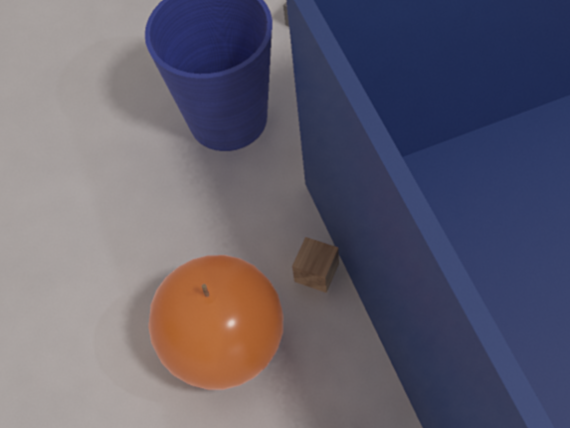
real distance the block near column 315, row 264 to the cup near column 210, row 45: 6.3 inches
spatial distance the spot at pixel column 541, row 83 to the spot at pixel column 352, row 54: 6.0 inches
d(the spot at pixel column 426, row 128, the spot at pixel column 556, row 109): 3.6 inches
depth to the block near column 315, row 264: 19.4 inches
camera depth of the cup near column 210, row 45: 21.8 inches
